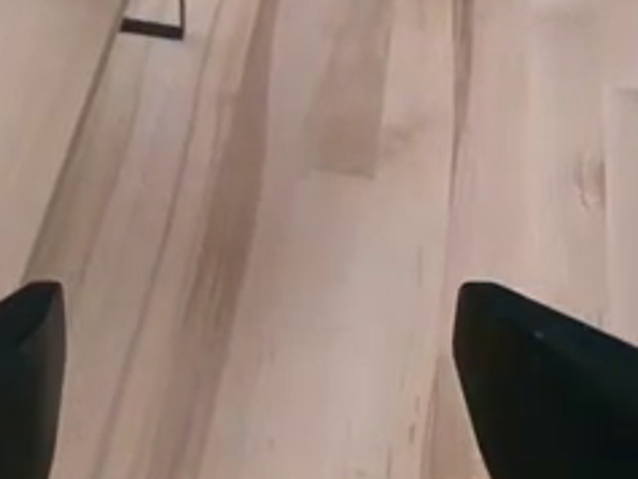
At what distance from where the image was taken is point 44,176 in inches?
13.75

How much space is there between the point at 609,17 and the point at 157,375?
15.91 inches

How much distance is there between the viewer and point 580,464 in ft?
0.278

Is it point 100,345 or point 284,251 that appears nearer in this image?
point 100,345

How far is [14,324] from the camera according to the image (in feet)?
0.291

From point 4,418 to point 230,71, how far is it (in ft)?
1.681

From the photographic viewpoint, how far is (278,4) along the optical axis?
0.608 meters

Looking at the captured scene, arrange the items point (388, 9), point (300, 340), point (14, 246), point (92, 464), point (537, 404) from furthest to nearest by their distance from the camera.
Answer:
1. point (388, 9)
2. point (300, 340)
3. point (92, 464)
4. point (14, 246)
5. point (537, 404)

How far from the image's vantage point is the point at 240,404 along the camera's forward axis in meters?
0.464

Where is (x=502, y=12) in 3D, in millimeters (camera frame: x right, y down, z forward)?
(126, -160, 627)

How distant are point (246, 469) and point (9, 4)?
0.259 m

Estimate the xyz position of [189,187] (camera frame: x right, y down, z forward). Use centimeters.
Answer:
(-8.0, -3.2, 52.6)

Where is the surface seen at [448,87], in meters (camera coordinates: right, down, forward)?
(0.082, -0.101, 0.588)

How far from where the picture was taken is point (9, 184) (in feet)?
1.134

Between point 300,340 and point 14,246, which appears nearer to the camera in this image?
point 14,246

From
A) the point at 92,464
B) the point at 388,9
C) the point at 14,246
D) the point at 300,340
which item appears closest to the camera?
the point at 14,246

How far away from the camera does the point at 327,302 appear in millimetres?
500

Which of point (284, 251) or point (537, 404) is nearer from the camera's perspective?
point (537, 404)

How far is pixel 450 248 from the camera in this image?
0.527m

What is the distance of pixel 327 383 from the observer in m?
0.477

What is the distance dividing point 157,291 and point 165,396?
0.201 feet

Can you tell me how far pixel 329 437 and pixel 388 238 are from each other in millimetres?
125

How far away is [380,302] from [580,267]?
11.9 centimetres
